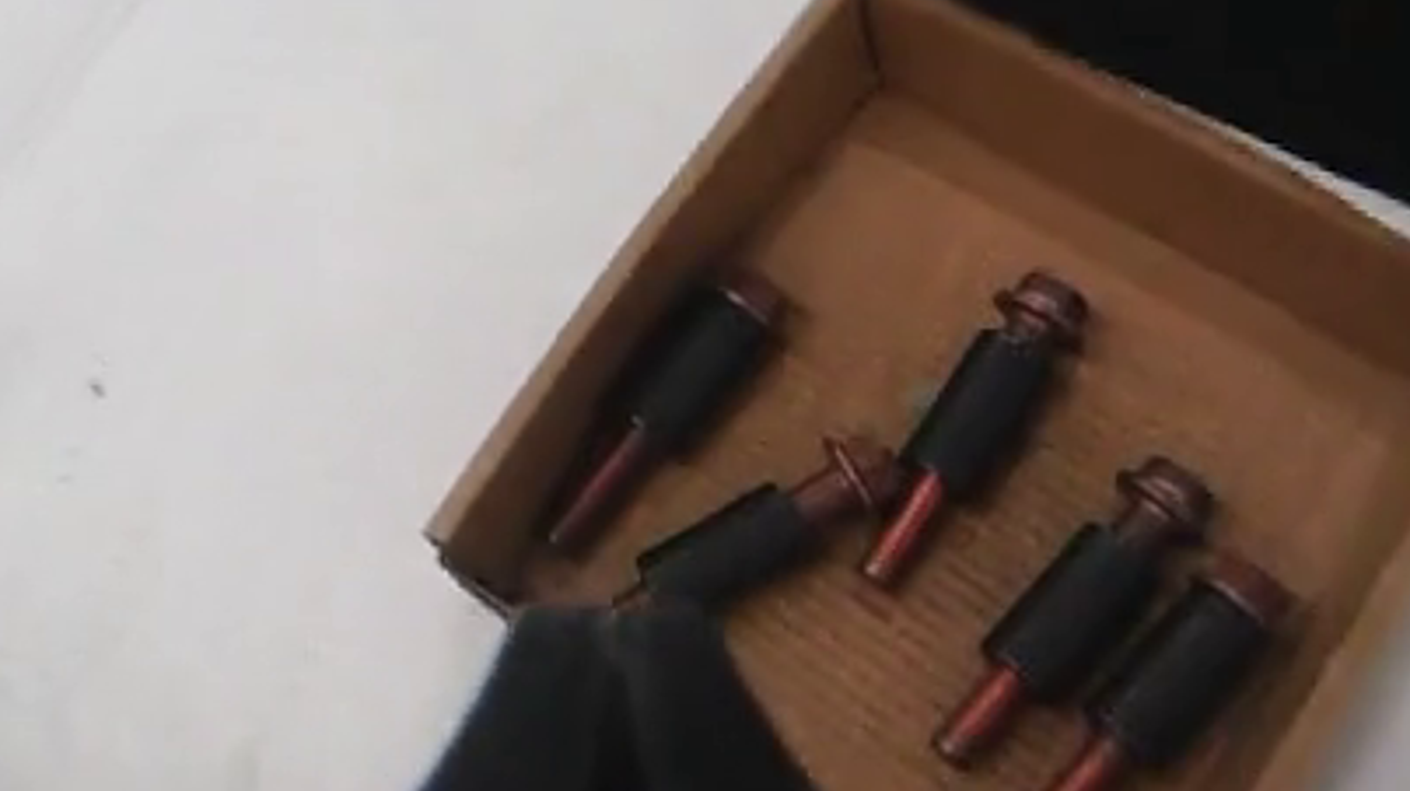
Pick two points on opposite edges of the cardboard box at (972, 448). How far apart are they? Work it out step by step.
Physical size ≈ 15.6 cm
Opposite edges: (642, 226), (1345, 698)
Size in pixels = √((1345 − 642)² + (698 − 226)²) = 847 px
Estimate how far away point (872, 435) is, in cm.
36.9
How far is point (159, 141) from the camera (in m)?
0.426
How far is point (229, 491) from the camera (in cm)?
38.9
